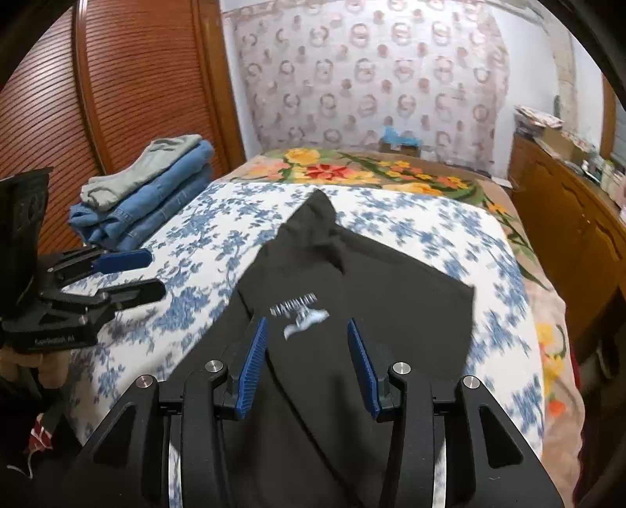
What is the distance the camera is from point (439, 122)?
1.44 metres

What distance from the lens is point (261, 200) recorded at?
0.37 m

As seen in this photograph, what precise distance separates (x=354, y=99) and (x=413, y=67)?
57.5cm

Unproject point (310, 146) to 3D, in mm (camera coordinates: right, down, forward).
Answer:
(30, -1012, 2010)

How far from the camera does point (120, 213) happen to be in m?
0.28

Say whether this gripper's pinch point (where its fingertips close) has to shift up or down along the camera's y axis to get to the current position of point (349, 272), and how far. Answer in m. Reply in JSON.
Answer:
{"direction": "up", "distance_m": 0.024}

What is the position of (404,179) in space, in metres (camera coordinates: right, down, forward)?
(0.446, -0.364, 0.998)

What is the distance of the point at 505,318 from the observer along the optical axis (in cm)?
16.7

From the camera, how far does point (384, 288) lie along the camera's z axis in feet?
0.69

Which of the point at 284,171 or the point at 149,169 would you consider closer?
the point at 149,169

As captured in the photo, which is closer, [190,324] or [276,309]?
[276,309]

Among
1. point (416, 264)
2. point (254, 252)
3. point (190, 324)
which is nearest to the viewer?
point (190, 324)

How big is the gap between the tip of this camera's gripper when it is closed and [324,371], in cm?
4.6

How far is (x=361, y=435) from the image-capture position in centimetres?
11.6

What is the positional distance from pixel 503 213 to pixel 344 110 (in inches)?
58.48

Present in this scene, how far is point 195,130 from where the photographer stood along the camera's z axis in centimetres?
101.2

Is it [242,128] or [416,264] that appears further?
[242,128]

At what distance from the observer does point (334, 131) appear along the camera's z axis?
1.84 meters

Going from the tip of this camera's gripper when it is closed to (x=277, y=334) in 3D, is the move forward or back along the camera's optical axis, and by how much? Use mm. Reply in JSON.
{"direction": "forward", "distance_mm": 42}

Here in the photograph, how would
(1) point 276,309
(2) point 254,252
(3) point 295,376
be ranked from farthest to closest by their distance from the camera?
(2) point 254,252, (1) point 276,309, (3) point 295,376

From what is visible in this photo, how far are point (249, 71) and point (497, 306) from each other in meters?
2.37

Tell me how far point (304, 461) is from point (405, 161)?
4.490 feet

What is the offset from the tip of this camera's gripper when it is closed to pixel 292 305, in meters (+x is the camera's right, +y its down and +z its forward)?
(-0.012, 0.001, 0.061)

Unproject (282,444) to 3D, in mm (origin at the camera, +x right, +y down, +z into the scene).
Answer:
(-16, 119, 121)

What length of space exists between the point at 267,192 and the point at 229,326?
0.861 feet

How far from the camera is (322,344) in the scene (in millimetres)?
164

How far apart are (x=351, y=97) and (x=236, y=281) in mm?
1932
